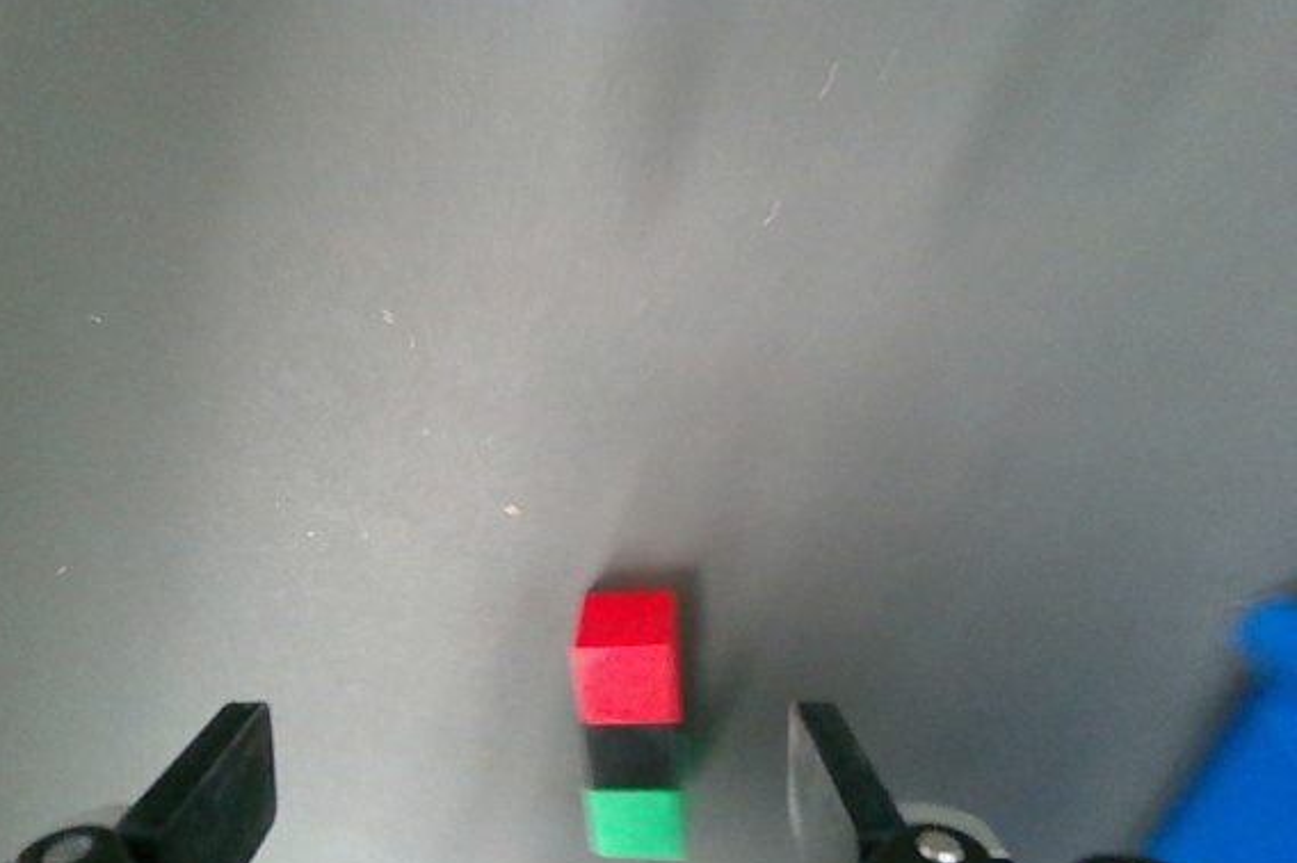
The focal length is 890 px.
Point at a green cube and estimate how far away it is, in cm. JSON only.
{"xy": [640, 825], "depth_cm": 33.7}
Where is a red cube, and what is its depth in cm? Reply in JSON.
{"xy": [624, 649], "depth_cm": 30.4}
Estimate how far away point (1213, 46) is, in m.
0.26
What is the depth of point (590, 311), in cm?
30.8
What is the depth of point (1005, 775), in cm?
37.2
